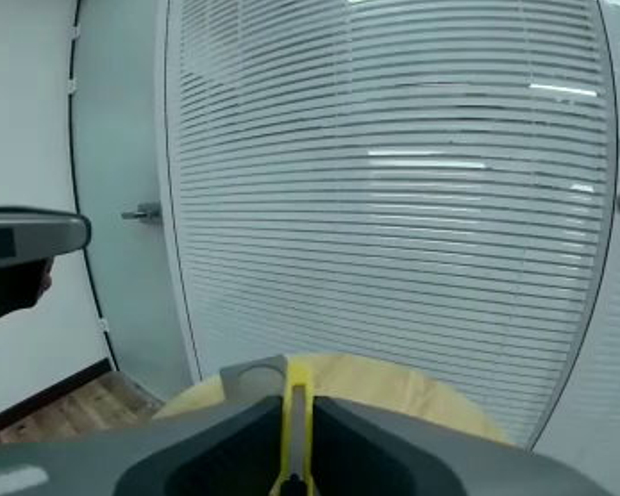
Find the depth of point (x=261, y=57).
59.7 cm

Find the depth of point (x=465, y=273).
50.0 cm

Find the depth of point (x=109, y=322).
134.5 cm

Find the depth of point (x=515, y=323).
46.6 cm

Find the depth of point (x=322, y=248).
63.0 cm

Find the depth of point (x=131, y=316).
117.8 cm

